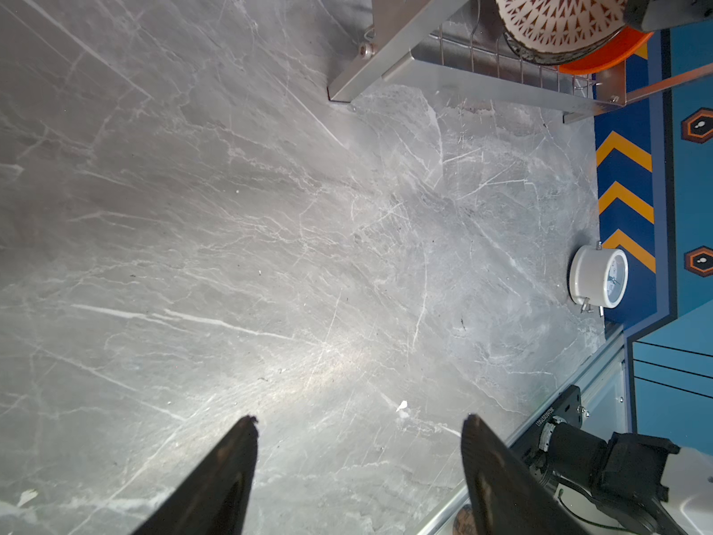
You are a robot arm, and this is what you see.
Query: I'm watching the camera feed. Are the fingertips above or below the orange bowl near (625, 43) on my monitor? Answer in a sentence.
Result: In the photo, the fingertips are below the orange bowl near (625, 43).
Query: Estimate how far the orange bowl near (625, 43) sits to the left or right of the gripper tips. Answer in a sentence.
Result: Lining my fingers up with the orange bowl takes a sideways move of 26.0 centimeters right.
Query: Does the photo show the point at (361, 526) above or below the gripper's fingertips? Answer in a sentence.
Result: The point at (361, 526) appears below the gripper's fingertips in the photo.
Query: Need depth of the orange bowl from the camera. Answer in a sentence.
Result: The orange bowl appears at a camera distance of 29.4 centimeters.
